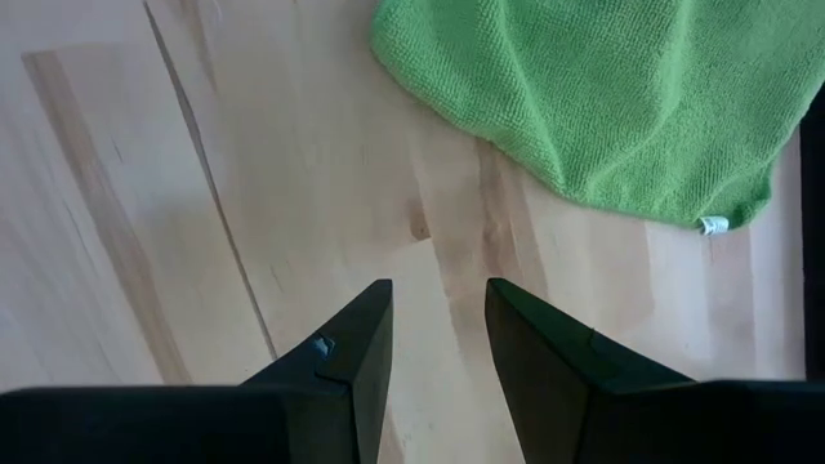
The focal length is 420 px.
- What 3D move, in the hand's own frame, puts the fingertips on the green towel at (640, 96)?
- Move the gripper 0.104 m to the right, 0.046 m up and 0.123 m forward.
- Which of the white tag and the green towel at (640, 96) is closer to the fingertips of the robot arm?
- The green towel is the nearer one.
